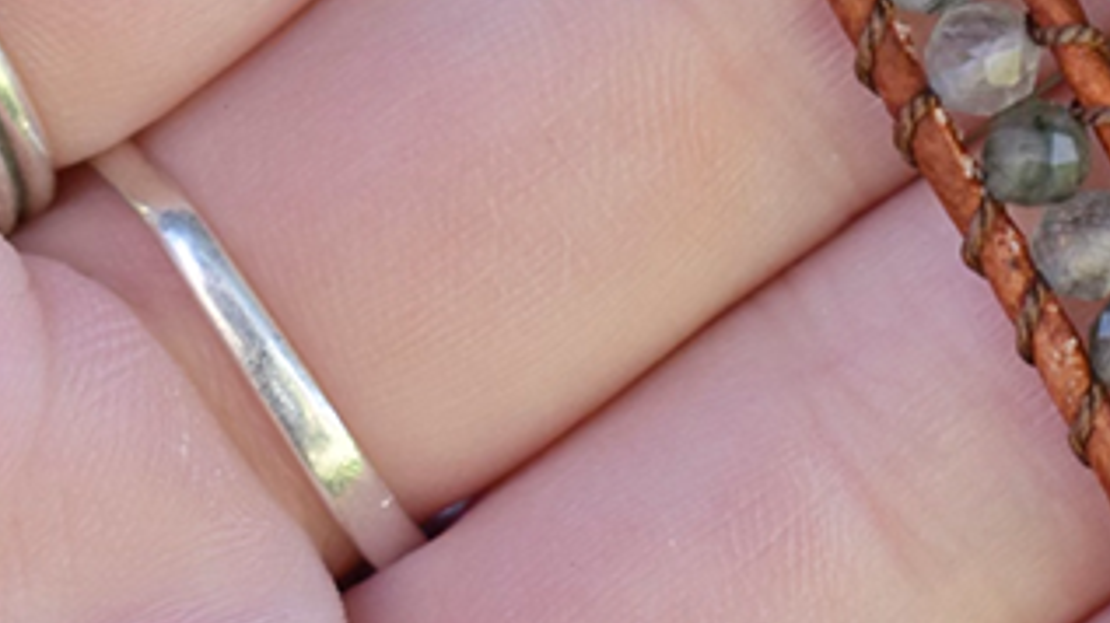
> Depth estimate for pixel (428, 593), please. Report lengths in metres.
It's about 0.154m away.
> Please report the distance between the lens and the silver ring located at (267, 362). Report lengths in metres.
The camera is 0.154m from the silver ring located at (267, 362).
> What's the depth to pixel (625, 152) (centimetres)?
The depth is 15.5cm.
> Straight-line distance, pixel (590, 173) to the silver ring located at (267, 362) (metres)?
Roughly 0.014m in a straight line.
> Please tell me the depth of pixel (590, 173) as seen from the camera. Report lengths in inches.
Close to 6.1in.
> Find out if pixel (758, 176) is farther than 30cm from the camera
no
